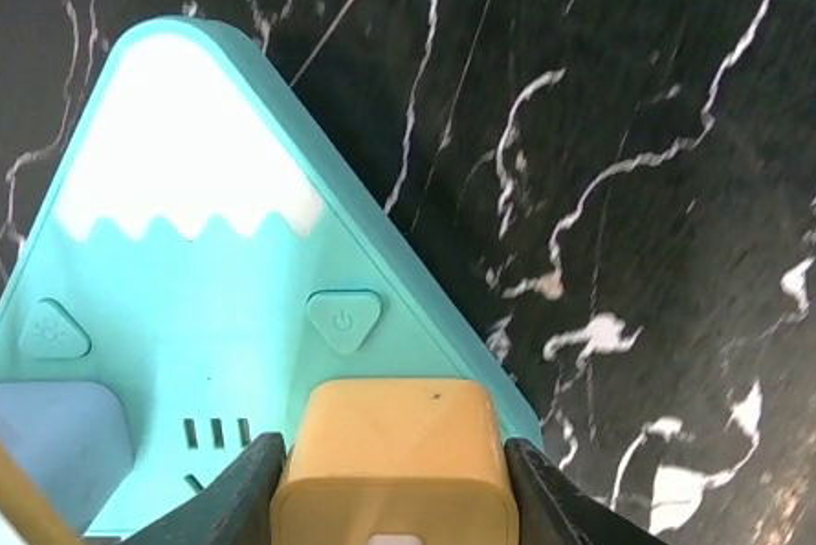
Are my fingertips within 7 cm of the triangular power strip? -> Yes
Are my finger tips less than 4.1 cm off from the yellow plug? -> Yes
